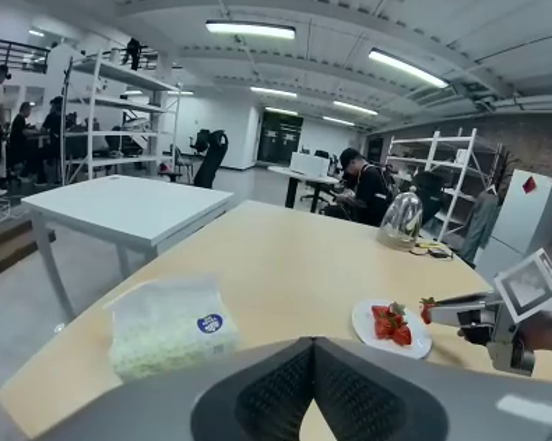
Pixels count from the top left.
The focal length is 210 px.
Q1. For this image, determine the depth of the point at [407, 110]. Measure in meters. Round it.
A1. I'd say 4.45 meters.

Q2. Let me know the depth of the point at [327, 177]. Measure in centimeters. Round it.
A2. 269 centimeters or so.

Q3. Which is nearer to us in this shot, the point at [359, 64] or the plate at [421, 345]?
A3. The nearer one is the plate at [421, 345].

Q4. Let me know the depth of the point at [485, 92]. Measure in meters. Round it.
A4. Roughly 2.01 meters from the viewpoint.

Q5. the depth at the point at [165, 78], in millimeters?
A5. Looks like 3664 millimeters.

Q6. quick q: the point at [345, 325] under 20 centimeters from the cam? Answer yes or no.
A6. no

